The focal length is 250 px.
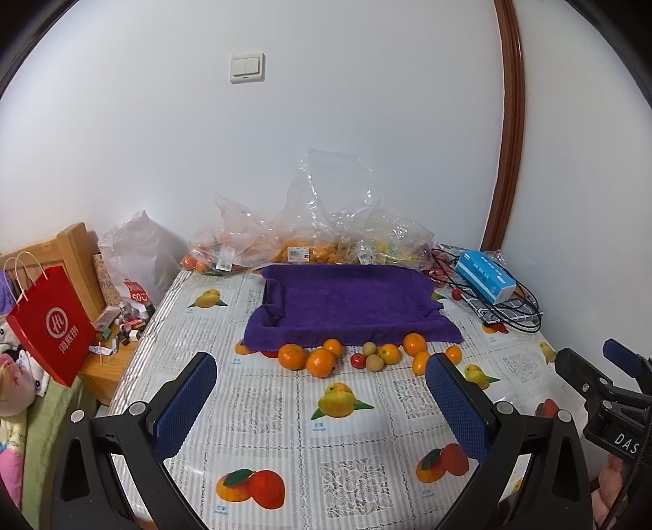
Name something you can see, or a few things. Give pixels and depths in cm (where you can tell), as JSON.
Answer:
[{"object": "blue tissue box", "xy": [485, 275], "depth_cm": 50.9}, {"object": "small red fruit", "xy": [357, 360], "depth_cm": 37.0}, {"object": "yellow-orange fruit", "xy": [421, 363]}, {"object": "red paper bag", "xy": [51, 322]}, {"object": "tablecloth", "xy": [265, 408], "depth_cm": 30.4}, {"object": "purple towel-lined tray", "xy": [351, 302], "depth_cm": 50.8}]

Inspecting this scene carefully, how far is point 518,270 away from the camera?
2.013ft

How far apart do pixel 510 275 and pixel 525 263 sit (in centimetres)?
6.3

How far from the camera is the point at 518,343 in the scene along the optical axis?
406mm

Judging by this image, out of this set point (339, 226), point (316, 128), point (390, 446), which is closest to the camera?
point (390, 446)

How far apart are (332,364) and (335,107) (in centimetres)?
58.7

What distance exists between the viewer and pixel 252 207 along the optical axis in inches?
25.74

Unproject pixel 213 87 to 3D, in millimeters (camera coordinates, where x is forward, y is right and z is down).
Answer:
(454, -277, -504)

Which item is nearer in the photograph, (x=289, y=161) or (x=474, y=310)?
(x=474, y=310)

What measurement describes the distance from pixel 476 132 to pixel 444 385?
798 mm

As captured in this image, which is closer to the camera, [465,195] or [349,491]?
[349,491]

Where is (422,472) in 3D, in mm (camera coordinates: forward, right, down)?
(228, 126, 235)

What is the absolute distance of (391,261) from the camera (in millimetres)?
583

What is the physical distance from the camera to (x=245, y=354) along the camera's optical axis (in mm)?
385

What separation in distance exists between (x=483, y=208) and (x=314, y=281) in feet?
2.051

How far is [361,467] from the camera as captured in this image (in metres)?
0.242

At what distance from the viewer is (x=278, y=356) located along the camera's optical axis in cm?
38.9

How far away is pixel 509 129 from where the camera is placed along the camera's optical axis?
50.3cm
